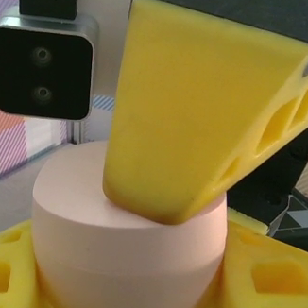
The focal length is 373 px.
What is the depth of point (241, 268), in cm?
6.6
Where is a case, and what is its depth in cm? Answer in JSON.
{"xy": [128, 255], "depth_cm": 6.0}
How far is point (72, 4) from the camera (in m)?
0.141
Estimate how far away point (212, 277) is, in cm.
6.9
